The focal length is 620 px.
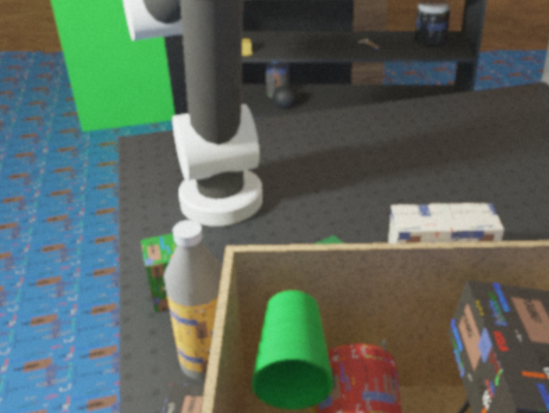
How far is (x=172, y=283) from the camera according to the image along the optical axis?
713mm

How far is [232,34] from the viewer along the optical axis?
82.8 cm

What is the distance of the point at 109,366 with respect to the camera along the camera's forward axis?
1.700 metres

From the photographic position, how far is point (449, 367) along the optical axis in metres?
0.742

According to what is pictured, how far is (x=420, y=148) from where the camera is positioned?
48.35 inches

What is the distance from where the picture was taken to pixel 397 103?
1.393 m

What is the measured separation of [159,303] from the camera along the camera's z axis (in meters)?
0.883

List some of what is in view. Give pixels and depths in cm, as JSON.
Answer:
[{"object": "cup", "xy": [293, 342], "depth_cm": 54.7}, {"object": "box", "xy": [534, 381], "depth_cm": 49.3}, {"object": "bottle", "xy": [192, 297], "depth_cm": 71.1}]

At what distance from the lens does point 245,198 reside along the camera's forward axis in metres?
1.049
